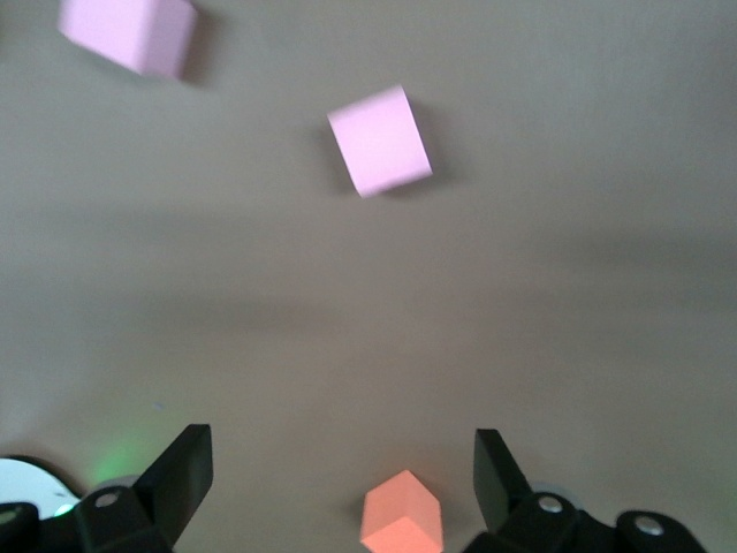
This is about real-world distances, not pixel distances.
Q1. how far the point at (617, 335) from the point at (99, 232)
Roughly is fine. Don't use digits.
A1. Fifty-two centimetres

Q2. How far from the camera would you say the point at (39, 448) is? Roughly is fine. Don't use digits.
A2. Fifty-three centimetres

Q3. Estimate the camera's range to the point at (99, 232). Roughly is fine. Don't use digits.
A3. Forty-four centimetres

